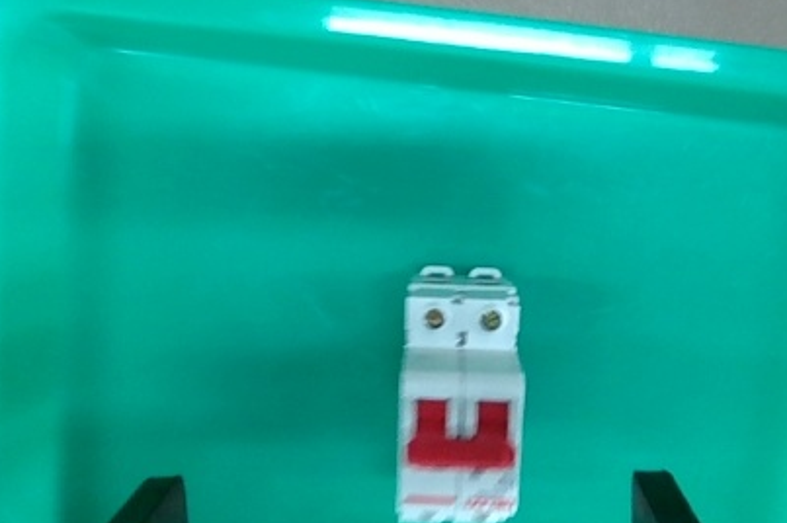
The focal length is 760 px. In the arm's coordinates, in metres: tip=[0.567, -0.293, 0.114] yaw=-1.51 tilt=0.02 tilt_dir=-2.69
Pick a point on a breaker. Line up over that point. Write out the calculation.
Breaker: pixel (459, 424)
Spot straight below the gripper: (418, 393)
Gap right in the image ≈ 0.012 m
Gap up in the image ≈ -0.010 m
Image right, in the arm's axes = (cos(yaw), sin(yaw)) = (cos(-1.51), sin(-1.51)) = (0.061, -0.998)
Image up, in the arm's axes = (-sin(yaw), cos(yaw)) = (0.998, 0.061)
Move = gap right * image right + gap up * image up = 0.012 * (0.061, -0.998) + (-0.010) * (0.998, 0.061) = (-0.009, -0.013) m
Goal = tip + move = (0.567, -0.293) + (-0.009, -0.013) = (0.558, -0.306) m
Length of the move = sqrt((-0.009)^2 + (-0.013)^2) = 0.016 m
Lined up to begin with (within 0.02 m)? 0.016 < 0.02, so yes
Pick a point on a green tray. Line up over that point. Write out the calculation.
Green tray: pixel (125, 231)
Spot straight below the gripper: (418, 393)
Gap right in the image ≈ -0.108 m
Gap up in the image ≈ 0.038 m
Image right, in the arm's axes = (cos(yaw), sin(yaw)) = (cos(-1.51), sin(-1.51)) = (0.061, -0.998)
Image up, in the arm's axes = (-sin(yaw), cos(yaw)) = (0.998, 0.061)
Move = gap right * image right + gap up * image up = -0.108 * (0.061, -0.998) + 0.038 * (0.998, 0.061) = (0.031, 0.110) m
Goal = tip + move = (0.567, -0.293) + (0.031, 0.110) = (0.598, -0.183) m
Length of the move = sqrt(0.031^2 + 0.110^2) = 0.114 m
Lined up to begin with (within 0.02 m)? 0.114 >= 0.02, so no
